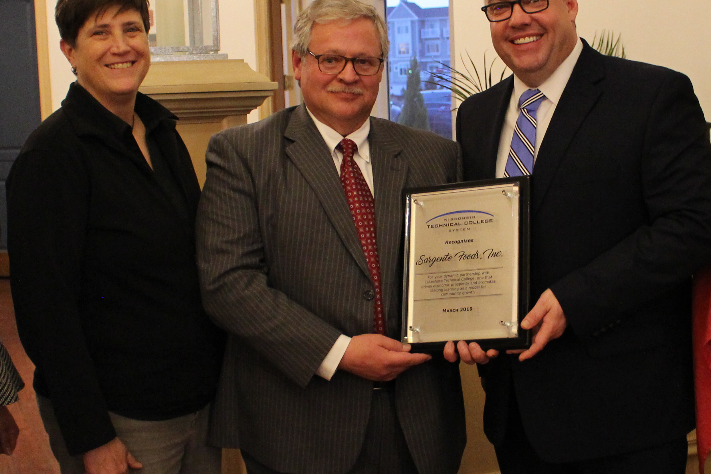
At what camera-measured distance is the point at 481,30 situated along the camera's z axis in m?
4.21

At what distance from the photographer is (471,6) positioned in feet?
14.0

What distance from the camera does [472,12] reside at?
4.27 meters

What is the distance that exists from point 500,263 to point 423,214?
18 cm

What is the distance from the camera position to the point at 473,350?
184 cm

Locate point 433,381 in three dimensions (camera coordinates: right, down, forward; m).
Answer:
(0.15, 0.28, 1.98)

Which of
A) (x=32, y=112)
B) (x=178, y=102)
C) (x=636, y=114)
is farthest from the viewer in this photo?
(x=32, y=112)

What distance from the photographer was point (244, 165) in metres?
1.97

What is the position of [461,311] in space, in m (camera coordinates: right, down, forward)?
(0.19, 0.14, 1.86)

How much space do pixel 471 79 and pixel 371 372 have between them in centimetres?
265

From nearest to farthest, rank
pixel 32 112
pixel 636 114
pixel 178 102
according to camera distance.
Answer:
pixel 636 114
pixel 178 102
pixel 32 112

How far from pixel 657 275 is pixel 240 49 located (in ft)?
17.5

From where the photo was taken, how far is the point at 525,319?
71.6 inches

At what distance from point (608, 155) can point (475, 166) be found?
30 centimetres

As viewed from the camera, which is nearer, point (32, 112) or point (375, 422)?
point (375, 422)

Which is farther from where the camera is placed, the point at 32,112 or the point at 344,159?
the point at 32,112

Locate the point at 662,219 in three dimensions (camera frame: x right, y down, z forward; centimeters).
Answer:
(55, -3, 179)

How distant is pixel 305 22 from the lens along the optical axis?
1.94 meters

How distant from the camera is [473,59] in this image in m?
4.33

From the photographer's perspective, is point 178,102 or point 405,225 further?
point 178,102

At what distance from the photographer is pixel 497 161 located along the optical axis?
6.61 ft

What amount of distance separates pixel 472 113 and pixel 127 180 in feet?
2.28

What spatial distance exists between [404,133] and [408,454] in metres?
0.63
